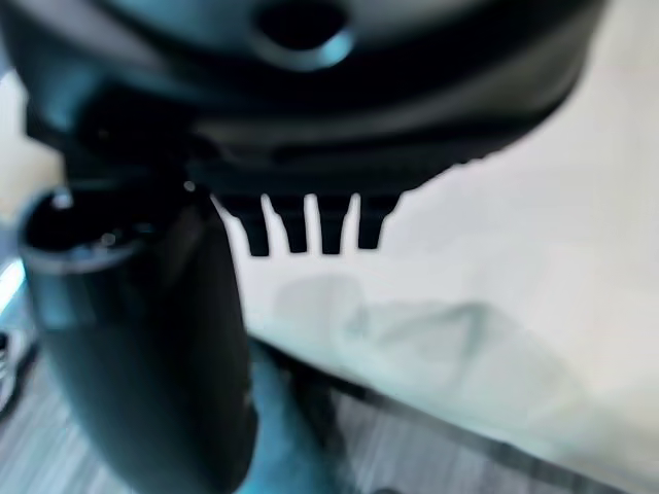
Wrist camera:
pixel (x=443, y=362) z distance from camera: 213 mm
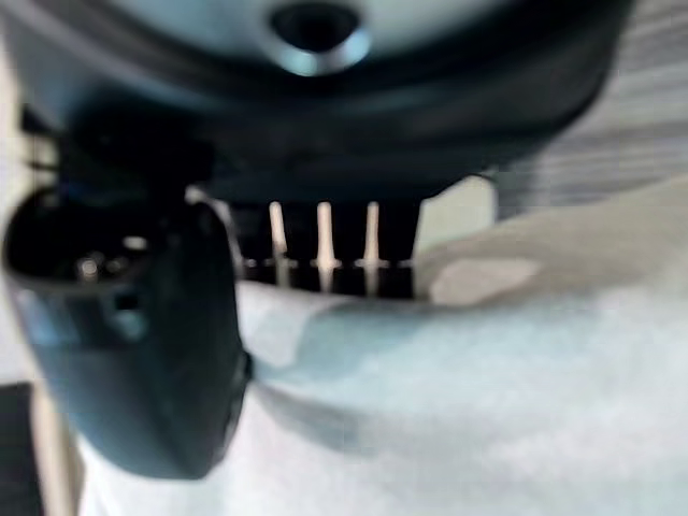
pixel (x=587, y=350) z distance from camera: 121 mm
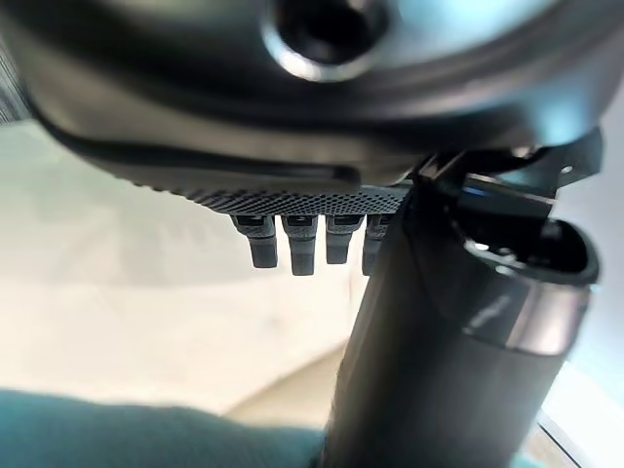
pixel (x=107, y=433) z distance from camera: 64 mm
